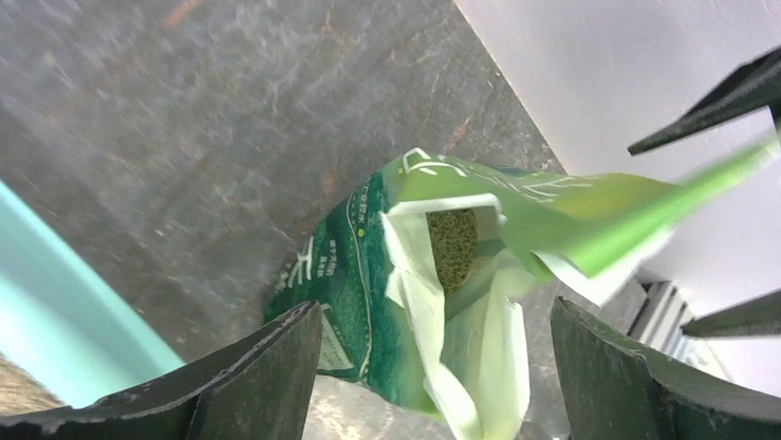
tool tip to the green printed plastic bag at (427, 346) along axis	0.005 m
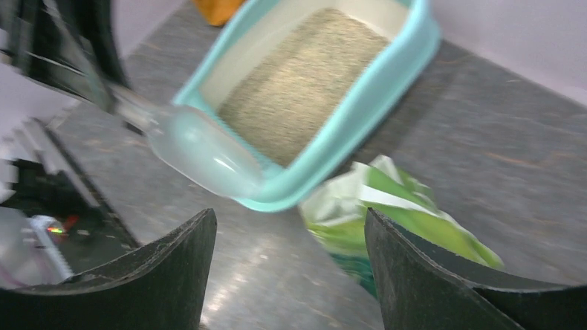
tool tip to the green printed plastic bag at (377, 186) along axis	0.086 m
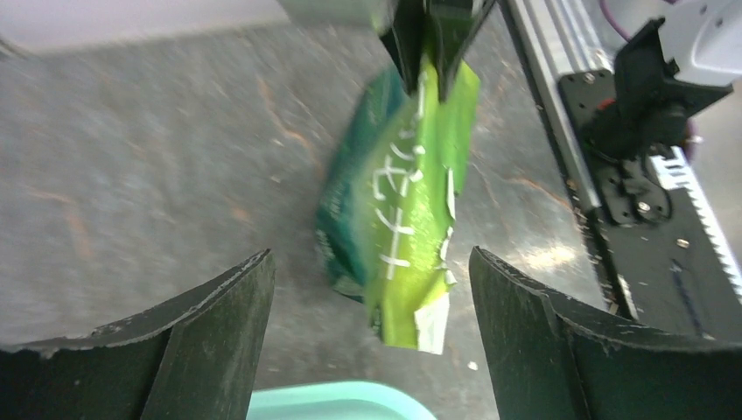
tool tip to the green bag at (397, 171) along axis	0.085 m
